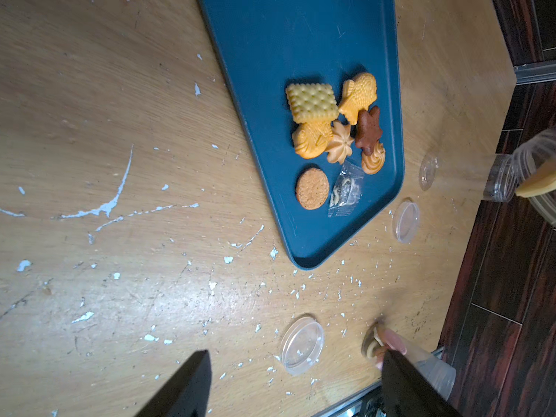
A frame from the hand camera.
After a top-bottom mirror of this image, would the brown star sit in the right or left half? Right.
Which word, left or right, makes 'the brown star is not to the ___ of the gripper' true from the camera's view? Left.
